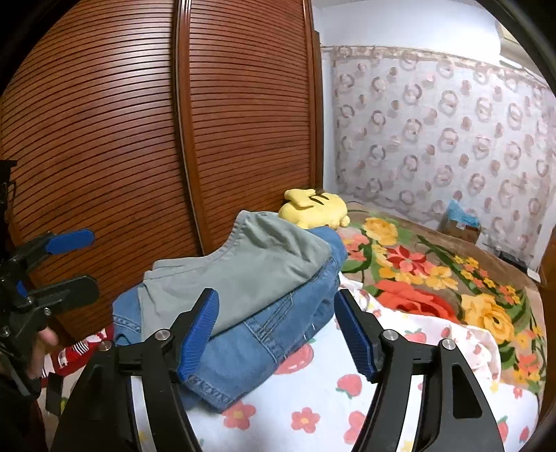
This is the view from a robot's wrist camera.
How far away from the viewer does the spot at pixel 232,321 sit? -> 189 mm
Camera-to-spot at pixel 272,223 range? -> 267 mm
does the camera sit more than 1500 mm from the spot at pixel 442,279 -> no
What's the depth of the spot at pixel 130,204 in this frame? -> 579 mm
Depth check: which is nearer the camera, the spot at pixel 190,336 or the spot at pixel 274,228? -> the spot at pixel 190,336
